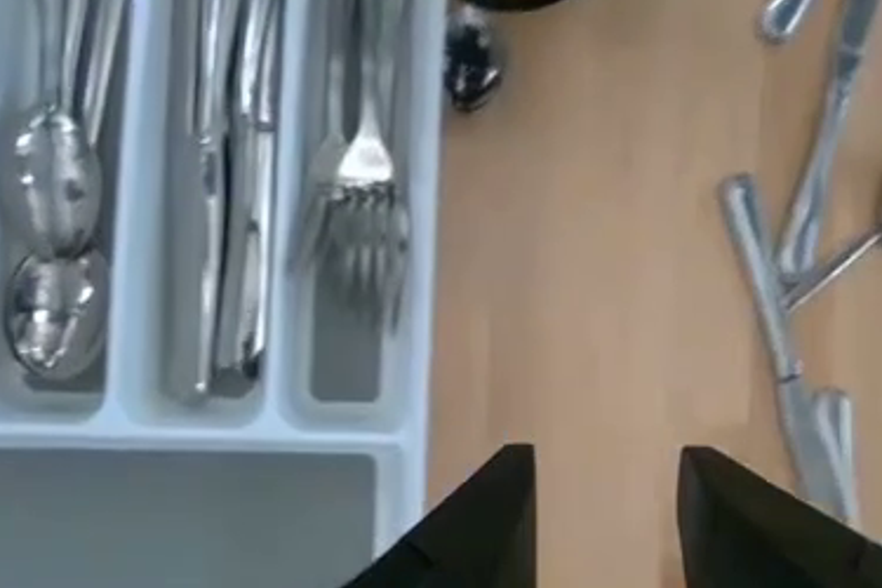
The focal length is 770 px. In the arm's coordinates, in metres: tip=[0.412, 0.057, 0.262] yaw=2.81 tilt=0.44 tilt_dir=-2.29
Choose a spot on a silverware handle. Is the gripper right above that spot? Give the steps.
Silverware handle: pixel (99, 90)
Going straight down, the gripper lands at: (459, 424)
Error right in the image ~ -0.157 m
Error up in the image ~ 0.142 m
Image right, in the arm's axes = (cos(yaw), sin(yaw)) = (cos(2.81), sin(2.81)) = (-0.946, 0.326)
Image up, in the arm's axes = (-sin(yaw), cos(yaw)) = (-0.326, -0.946)
Move = error right * image right + error up * image up = -0.157 * (-0.946, 0.326) + 0.142 * (-0.326, -0.946) = (0.102, -0.186) m
Goal = tip + move = (0.412, 0.057) + (0.102, -0.186) = (0.514, -0.129) m
Distance to move = sqrt(0.102**2 + (-0.186)**2) = 0.212 m
Lined up (within 0.02 m)? 0.212 >= 0.02, so no
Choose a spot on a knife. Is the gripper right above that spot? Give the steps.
Knife: pixel (805, 217)
Going straight down, the gripper lands at: (459, 424)
Error right in the image ~ 0.183 m
Error up in the image ~ 0.111 m
Image right, in the arm's axes = (cos(yaw), sin(yaw)) = (cos(2.81), sin(2.81)) = (-0.946, 0.326)
Image up, in the arm's axes = (-sin(yaw), cos(yaw)) = (-0.326, -0.946)
Move = error right * image right + error up * image up = 0.183 * (-0.946, 0.326) + 0.111 * (-0.326, -0.946) = (-0.209, -0.045) m
Goal = tip + move = (0.412, 0.057) + (-0.209, -0.045) = (0.203, 0.012) m
Distance to move = sqrt((-0.209)**2 + (-0.045)**2) = 0.214 m
Lined up (within 0.02 m)? 0.214 >= 0.02, so no
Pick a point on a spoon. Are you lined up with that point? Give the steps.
Spoon: pixel (57, 288)
Going straight down, the gripper lands at: (459, 424)
Error right in the image ~ -0.166 m
Error up in the image ~ 0.056 m
Image right, in the arm's axes = (cos(yaw), sin(yaw)) = (cos(2.81), sin(2.81)) = (-0.946, 0.326)
Image up, in the arm's axes = (-sin(yaw), cos(yaw)) = (-0.326, -0.946)
Move = error right * image right + error up * image up = -0.166 * (-0.946, 0.326) + 0.056 * (-0.326, -0.946) = (0.139, -0.107) m
Goal = tip + move = (0.412, 0.057) + (0.139, -0.107) = (0.551, -0.050) m
Distance to move = sqrt(0.139**2 + (-0.107)**2) = 0.175 m
Lined up (within 0.02 m)? 0.175 >= 0.02, so no
